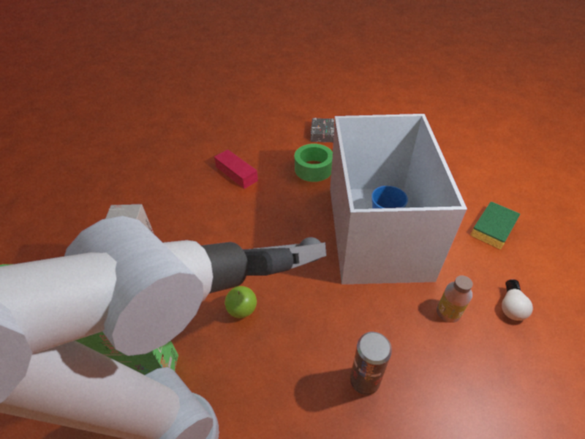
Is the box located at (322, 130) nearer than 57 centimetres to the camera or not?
no
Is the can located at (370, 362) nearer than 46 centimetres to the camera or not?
no
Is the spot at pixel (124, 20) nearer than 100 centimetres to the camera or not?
no
